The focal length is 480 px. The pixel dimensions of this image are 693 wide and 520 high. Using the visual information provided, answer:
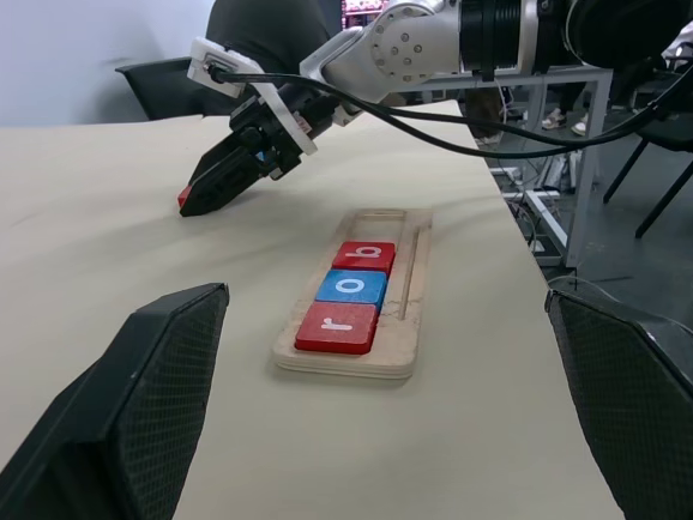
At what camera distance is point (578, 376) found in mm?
87

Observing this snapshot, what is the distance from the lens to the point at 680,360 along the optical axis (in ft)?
0.21

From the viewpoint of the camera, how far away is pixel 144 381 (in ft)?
0.20

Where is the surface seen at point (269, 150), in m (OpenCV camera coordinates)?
(-0.056, -0.079, 0.346)

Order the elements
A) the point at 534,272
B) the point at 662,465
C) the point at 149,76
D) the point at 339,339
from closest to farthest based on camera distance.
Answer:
the point at 662,465
the point at 339,339
the point at 534,272
the point at 149,76

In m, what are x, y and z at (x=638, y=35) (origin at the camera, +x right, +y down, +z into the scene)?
(0.157, -0.121, 0.251)

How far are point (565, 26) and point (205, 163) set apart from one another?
0.26m

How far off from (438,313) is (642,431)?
0.495ft

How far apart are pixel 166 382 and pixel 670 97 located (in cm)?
29.5

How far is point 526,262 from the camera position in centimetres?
25.5

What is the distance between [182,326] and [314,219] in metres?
0.25

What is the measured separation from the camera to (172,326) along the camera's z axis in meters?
0.07

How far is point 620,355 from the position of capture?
0.239 ft

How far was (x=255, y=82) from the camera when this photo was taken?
0.32m

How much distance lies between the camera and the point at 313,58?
1.147ft

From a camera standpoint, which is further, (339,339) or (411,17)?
(411,17)

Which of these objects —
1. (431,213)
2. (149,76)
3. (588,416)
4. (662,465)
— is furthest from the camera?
(149,76)

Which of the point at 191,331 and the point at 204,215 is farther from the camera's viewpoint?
the point at 204,215

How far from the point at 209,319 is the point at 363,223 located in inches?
8.83

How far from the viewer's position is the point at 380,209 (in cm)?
31.8

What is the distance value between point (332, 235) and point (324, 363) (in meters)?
0.13

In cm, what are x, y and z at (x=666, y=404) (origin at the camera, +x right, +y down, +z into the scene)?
(4.4, 2.0, 6.2)

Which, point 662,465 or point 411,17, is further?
point 411,17
